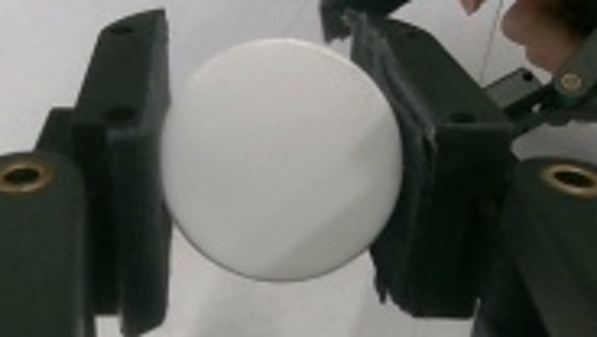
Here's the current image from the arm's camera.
Question: Range to the surface at (30,225) in centimetres? Number only.
Answer: 6.4

Question: Depth of the surface at (540,315) from the viewer in centimetres? Number only.
Answer: 7.7

Question: depth from camera for the surface at (53,59)
Answer in centimetres. Number only.
Answer: 26.3

Question: what depth is the surface at (160,247) at
Answer in centimetres. Number only.
Answer: 8.2

Question: i need the depth for the surface at (98,186)
Answer in centimetres. Number only.
Answer: 7.6

Question: At what distance from the camera does the surface at (488,264) appear in centimetres? Number only.
Answer: 8.3

Question: Depth reading at the surface at (40,215) in centimetres? Number only.
Answer: 6.6

